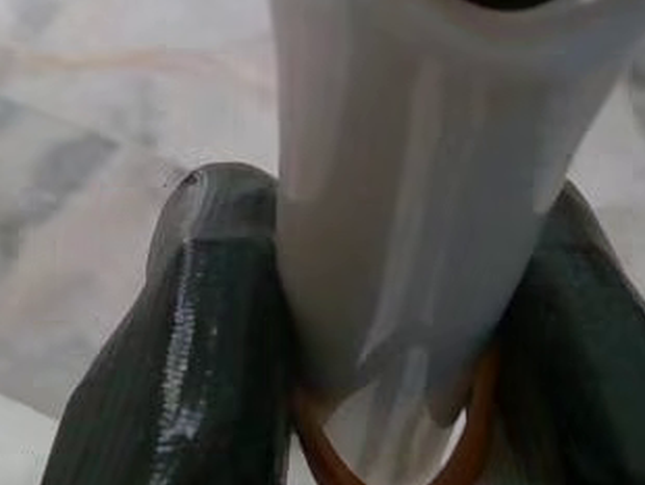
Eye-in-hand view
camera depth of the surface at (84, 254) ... 86.3 centimetres
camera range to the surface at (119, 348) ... 6.6 centimetres
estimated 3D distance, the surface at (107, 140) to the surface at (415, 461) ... 89.1 centimetres
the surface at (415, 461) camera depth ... 8.2 centimetres
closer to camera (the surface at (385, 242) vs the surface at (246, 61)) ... the surface at (385, 242)
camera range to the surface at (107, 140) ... 92.8 centimetres
